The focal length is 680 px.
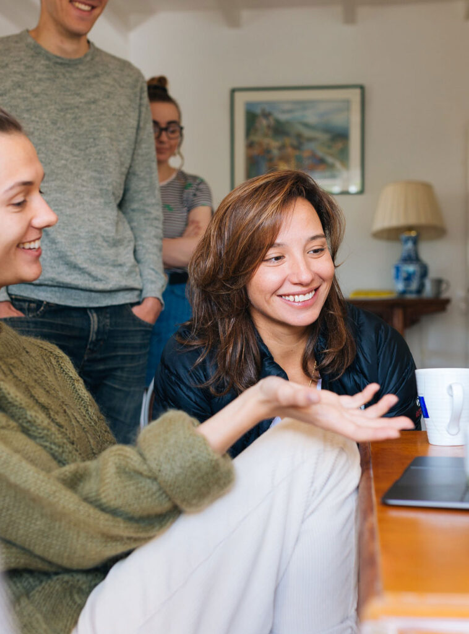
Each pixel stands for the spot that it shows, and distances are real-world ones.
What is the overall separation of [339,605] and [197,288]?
84 centimetres

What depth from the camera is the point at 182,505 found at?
0.81 m

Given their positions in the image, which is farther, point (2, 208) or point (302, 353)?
point (302, 353)

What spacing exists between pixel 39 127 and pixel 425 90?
3407 millimetres

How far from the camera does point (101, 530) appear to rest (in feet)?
2.61

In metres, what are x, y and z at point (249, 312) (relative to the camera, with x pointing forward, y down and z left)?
(1.58, -0.01, -0.03)

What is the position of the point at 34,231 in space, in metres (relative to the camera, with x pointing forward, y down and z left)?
(1.18, -0.15, 0.35)

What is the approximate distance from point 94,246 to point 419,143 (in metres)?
3.31

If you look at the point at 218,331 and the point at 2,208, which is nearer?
the point at 2,208

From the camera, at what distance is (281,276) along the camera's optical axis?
1.44 metres

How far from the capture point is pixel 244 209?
4.84 ft

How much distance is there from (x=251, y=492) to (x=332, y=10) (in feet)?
14.1

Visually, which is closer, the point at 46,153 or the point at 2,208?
the point at 2,208

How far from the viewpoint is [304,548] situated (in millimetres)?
902

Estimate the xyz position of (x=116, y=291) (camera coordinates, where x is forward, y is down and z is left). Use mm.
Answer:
(1784, -67, 309)

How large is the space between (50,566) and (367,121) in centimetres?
418

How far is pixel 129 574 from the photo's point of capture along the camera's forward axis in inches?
32.3

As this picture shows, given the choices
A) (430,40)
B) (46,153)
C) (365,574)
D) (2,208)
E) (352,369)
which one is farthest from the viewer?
(430,40)

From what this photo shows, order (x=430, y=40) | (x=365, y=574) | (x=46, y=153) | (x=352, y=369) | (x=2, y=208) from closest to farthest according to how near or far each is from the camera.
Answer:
(x=365, y=574) < (x=2, y=208) < (x=352, y=369) < (x=46, y=153) < (x=430, y=40)

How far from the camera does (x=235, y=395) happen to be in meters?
1.46

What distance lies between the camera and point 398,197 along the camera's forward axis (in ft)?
13.6

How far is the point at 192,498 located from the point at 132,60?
4.37 m

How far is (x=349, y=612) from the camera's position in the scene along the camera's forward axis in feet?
3.08
